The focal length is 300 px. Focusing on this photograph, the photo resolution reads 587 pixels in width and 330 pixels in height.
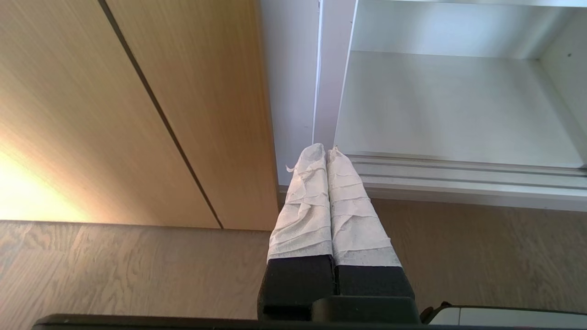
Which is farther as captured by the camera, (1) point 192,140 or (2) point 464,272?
(2) point 464,272

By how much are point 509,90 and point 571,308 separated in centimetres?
68.0

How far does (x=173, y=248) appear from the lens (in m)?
0.788

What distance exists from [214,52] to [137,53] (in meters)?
0.091

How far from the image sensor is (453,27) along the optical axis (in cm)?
104.2

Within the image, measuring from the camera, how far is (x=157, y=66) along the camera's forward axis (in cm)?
36.2

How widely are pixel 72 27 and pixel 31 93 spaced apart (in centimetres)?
15.1

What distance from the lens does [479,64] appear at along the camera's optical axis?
1.103 m

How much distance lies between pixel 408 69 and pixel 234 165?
0.834 metres

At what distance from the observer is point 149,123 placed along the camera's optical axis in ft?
1.480

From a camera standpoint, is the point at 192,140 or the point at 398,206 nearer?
the point at 192,140

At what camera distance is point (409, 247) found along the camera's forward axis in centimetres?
79.6

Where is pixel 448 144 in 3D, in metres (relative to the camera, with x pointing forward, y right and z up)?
(0.895, 0.463, 0.073)

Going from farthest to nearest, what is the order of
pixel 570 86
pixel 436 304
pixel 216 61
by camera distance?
1. pixel 570 86
2. pixel 436 304
3. pixel 216 61

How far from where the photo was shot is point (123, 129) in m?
0.464

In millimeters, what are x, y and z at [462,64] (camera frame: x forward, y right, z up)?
(1103, 625, 382)

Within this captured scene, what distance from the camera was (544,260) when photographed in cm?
78.1

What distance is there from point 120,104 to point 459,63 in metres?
1.143

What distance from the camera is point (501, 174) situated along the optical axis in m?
0.838

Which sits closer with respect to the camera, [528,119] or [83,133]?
[83,133]

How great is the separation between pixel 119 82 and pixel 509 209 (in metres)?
0.994

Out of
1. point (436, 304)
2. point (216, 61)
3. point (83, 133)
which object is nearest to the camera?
point (216, 61)

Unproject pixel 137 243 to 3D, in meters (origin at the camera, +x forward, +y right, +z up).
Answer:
(0.795, -0.412, -0.199)
